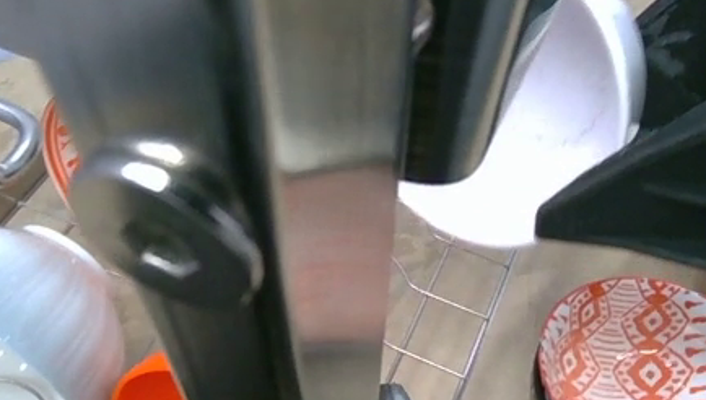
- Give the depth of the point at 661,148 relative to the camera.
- 0.200 metres, roughly.
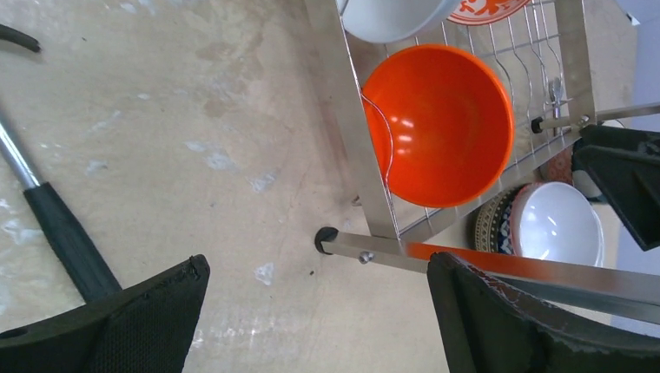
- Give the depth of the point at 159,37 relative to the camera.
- 0.242 metres, roughly.
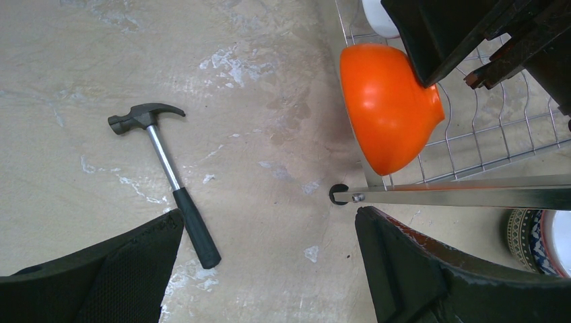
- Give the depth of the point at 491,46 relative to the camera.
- 0.389 metres, roughly.
